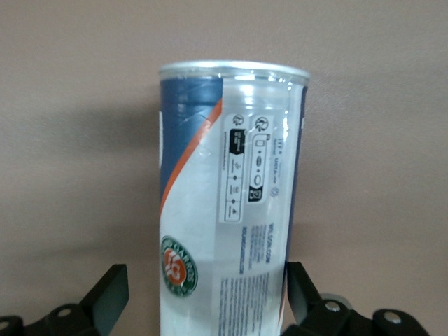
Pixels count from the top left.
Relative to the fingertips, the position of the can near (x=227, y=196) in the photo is higher.
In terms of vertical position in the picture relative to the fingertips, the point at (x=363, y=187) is further up.
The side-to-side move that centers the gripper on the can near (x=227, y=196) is 1 centimetre to the right.
